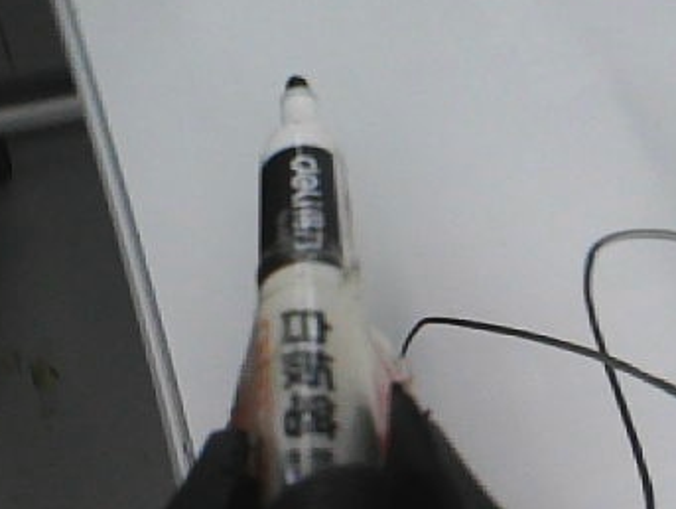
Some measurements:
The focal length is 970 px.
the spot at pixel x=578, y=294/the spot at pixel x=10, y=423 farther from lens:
The spot at pixel x=10, y=423
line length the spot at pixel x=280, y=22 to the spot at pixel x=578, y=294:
180 mm
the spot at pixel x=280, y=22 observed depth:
407 mm
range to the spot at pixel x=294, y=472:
100 mm
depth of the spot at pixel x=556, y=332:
310 mm
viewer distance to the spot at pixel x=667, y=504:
283 mm
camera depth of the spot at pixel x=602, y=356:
298 mm
